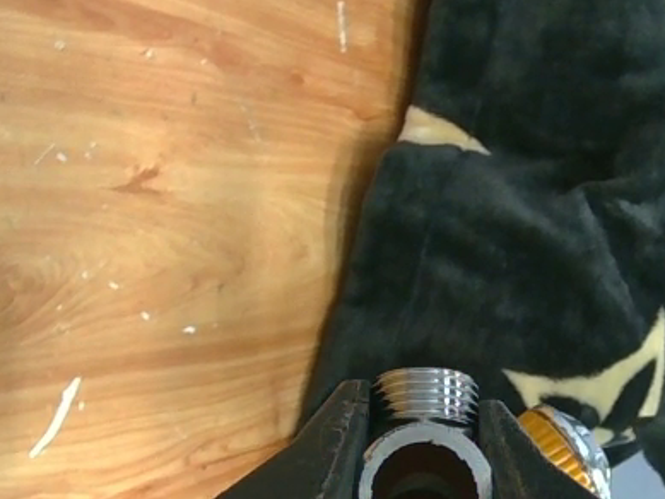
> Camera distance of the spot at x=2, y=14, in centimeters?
It's about 27.3 centimeters away.
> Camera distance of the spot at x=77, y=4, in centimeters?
It's about 29.4 centimeters away.
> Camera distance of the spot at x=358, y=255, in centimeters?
It's about 41.8 centimeters away.
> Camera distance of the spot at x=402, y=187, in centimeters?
It's about 41.2 centimeters away.
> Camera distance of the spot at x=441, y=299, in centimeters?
It's about 39.9 centimeters away.
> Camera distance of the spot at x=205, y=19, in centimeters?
It's about 34.3 centimeters away.
